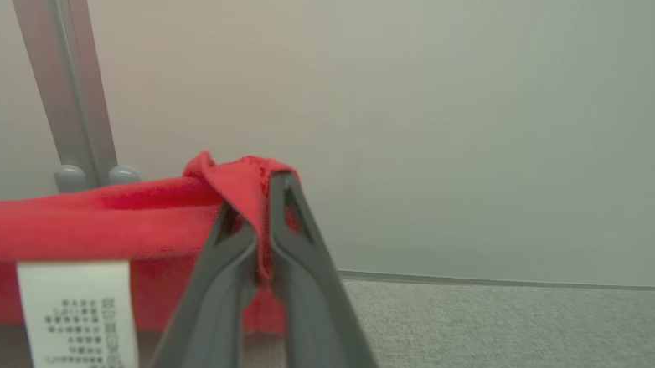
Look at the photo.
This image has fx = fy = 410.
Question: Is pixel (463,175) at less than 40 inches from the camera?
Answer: Yes

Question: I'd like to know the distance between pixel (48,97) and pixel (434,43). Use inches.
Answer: The straight-line distance between pixel (48,97) and pixel (434,43) is 16.1 inches.

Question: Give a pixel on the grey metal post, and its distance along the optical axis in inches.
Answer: (53,43), 14.5 inches

